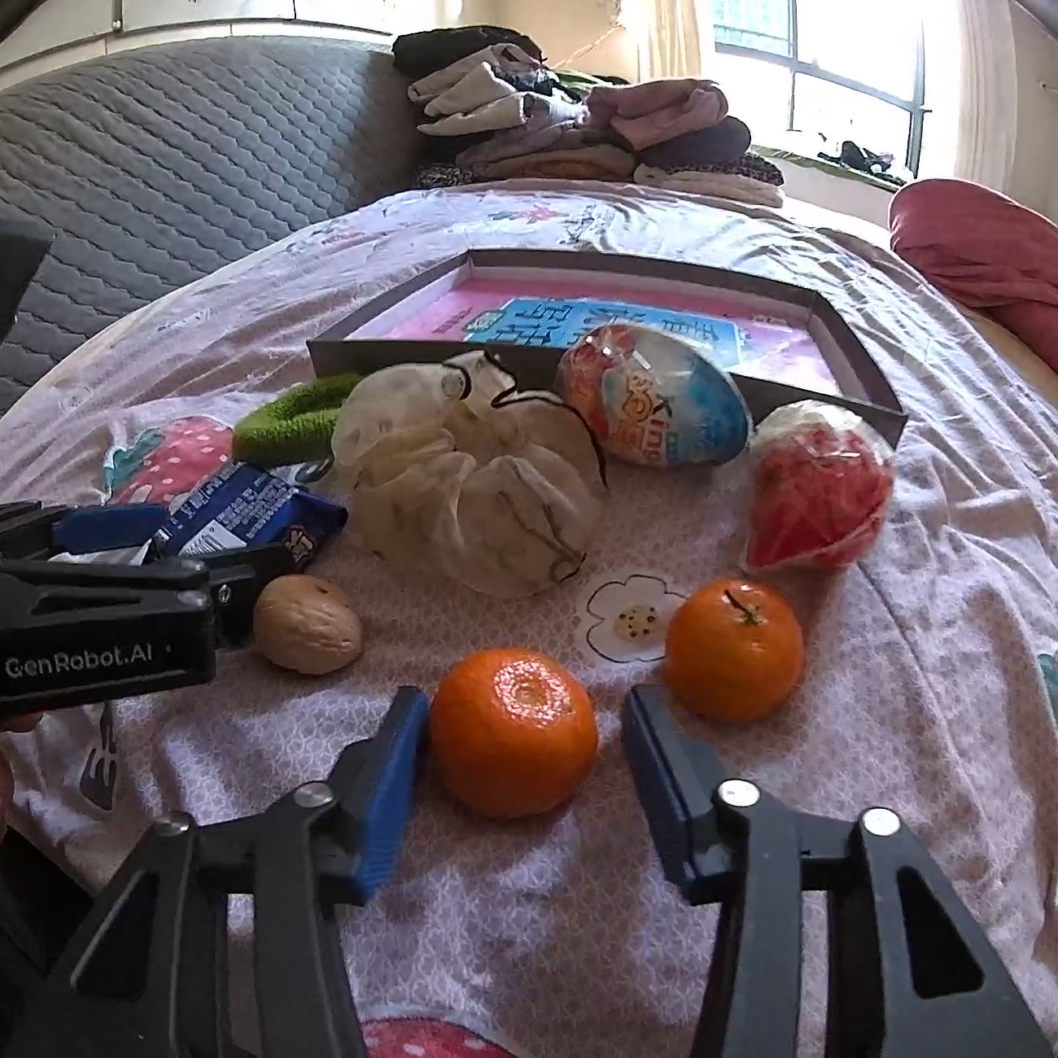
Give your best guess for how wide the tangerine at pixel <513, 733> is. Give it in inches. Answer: 1.5 inches
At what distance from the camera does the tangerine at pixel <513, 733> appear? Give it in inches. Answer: 3.9 inches
